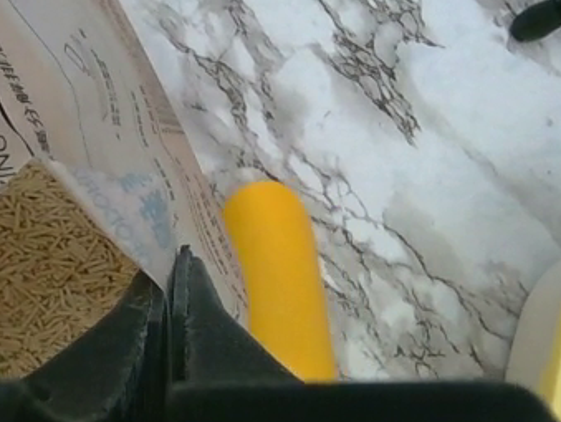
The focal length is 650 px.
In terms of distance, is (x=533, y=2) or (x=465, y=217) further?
(x=533, y=2)

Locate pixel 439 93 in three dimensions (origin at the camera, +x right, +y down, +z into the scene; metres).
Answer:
(0.084, -0.063, 0.356)

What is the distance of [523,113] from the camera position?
368 mm

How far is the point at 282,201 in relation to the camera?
11.92 inches

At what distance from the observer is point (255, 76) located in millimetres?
332

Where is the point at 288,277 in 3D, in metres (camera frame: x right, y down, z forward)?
(0.003, 0.029, 0.290)

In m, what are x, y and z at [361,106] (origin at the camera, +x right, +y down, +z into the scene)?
(0.041, -0.055, 0.344)

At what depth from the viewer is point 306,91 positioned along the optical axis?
337 mm

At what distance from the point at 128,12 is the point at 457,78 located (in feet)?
0.586

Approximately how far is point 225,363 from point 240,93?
0.255 meters

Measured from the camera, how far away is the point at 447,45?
1.185ft

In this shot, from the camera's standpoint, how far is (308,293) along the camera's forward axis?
11.53 inches

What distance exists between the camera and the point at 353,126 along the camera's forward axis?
34.2 centimetres

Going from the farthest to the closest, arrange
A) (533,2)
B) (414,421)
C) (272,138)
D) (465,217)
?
(533,2) → (465,217) → (272,138) → (414,421)

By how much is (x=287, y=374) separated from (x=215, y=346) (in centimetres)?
1.3

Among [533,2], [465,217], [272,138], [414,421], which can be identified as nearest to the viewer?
[414,421]

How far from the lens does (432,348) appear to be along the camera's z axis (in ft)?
1.110

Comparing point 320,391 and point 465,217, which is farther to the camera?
point 465,217

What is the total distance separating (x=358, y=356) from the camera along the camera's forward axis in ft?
1.076

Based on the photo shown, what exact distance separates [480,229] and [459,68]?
87 mm

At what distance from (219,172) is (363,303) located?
9.7 cm

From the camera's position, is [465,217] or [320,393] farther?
[465,217]
